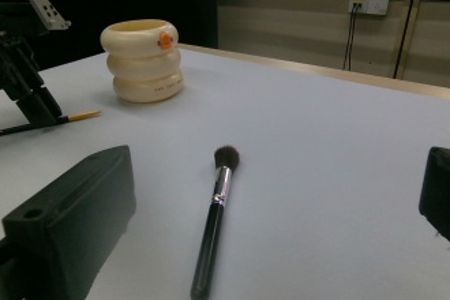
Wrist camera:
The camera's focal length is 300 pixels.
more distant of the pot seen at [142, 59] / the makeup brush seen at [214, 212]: The pot
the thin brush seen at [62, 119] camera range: 37.4 centimeters
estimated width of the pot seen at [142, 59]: 9.7 centimeters
